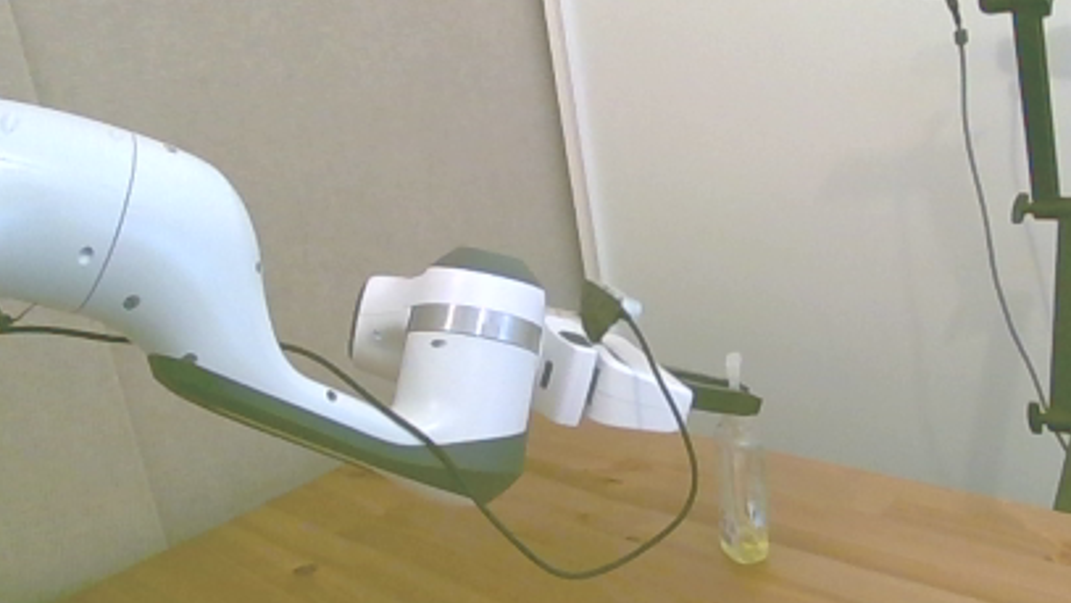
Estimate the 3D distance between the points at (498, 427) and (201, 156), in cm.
26.7
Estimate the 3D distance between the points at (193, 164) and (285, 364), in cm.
12.5
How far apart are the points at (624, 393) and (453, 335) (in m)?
0.15
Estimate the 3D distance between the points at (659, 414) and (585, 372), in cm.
6.6
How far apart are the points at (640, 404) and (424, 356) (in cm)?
17.2
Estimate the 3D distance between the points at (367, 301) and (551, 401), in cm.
15.9
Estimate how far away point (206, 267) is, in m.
0.55
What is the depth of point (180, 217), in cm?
53.7
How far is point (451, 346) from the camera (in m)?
0.71
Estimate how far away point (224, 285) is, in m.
0.56
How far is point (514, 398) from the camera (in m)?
0.72
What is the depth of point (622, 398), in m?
0.79
